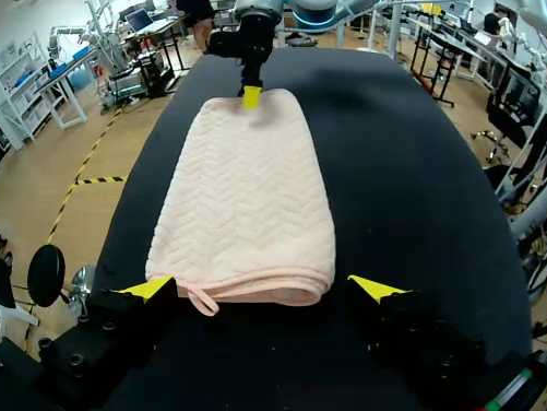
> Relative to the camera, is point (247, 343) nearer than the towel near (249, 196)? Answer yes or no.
Yes.
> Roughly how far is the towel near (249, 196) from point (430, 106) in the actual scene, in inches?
Roughly 19.9in.
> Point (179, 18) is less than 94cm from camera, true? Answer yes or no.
No.
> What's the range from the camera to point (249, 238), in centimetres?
Roughly 24.7cm.
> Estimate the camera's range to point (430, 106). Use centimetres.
Roughly 43.8cm.
